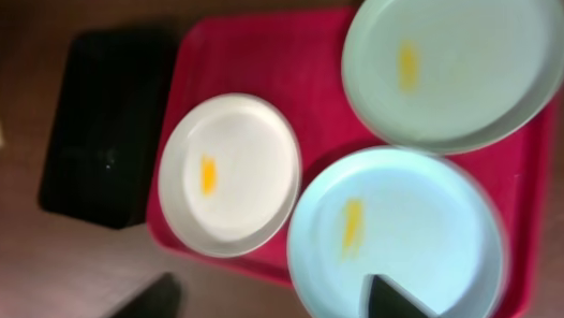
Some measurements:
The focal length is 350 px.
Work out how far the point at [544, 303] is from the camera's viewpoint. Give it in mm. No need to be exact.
About 294 millimeters from the camera.
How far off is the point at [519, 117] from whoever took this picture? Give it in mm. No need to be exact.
It's 301 millimeters away.
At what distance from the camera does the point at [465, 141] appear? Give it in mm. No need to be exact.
Its depth is about 321 millimeters.
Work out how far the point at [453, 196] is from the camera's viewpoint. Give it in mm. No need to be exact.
I'd say 321 millimeters.
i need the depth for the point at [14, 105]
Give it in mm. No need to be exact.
About 617 millimeters from the camera.
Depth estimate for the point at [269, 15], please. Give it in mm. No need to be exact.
Somewhere near 419 millimeters.
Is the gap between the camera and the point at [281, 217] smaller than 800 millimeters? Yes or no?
Yes.
